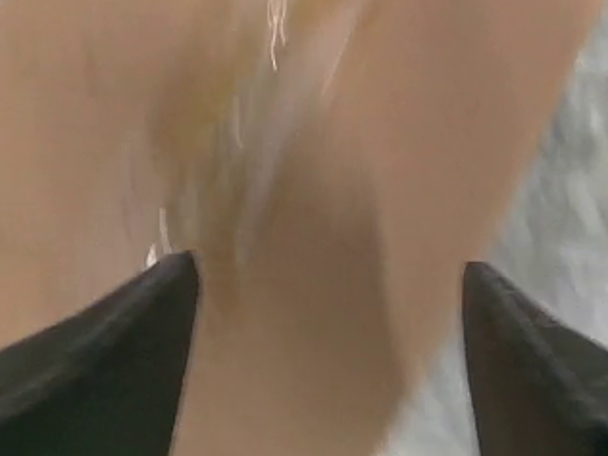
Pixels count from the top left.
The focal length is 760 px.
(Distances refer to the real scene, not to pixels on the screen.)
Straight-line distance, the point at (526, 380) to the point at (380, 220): 115 mm.
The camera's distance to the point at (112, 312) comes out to 114 mm.
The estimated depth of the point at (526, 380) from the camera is 95 mm.
